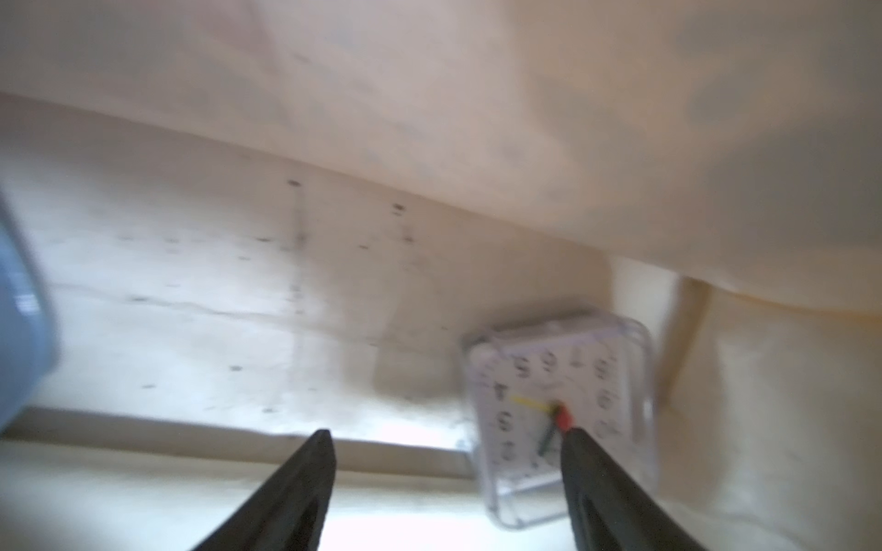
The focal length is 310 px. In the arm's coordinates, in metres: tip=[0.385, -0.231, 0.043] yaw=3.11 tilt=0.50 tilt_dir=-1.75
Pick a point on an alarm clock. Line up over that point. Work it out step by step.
Alarm clock: pixel (534, 380)
Spot straight below the gripper: (440, 411)
Offset right in the image: about 0.036 m
Offset up in the image: about 0.012 m
Image right, in the arm's axes = (cos(yaw), sin(yaw)) = (cos(3.11), sin(3.11)) = (-1.000, 0.032)
Image up, in the arm's axes = (-sin(yaw), cos(yaw)) = (-0.032, -1.000)
Move = offset right * image right + offset up * image up = 0.036 * (-1.000, 0.032) + 0.012 * (-0.032, -1.000) = (-0.036, -0.011) m
Goal = tip + move = (0.385, -0.231) + (-0.036, -0.011) = (0.349, -0.242) m
Distance to move = sqrt((-0.036)^2 + (-0.011)^2) = 0.038 m
Lined up already (within 0.02 m)? 0.038 >= 0.02, so no
